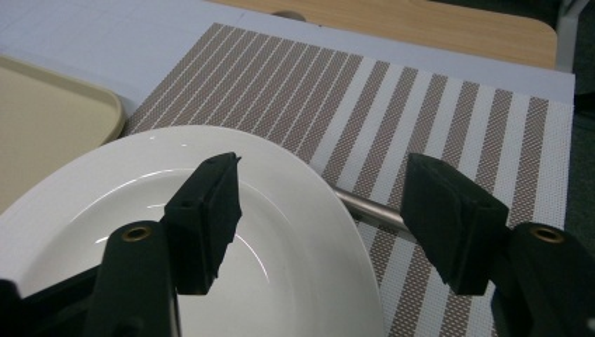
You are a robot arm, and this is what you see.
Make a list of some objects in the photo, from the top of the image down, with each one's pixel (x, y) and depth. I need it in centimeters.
- beige tray: [48, 118]; 24.4 cm
- striped placemat: [355, 120]; 22.1 cm
- metal utensil handle: [369, 212]; 18.2 cm
- white plate: [296, 263]; 15.3 cm

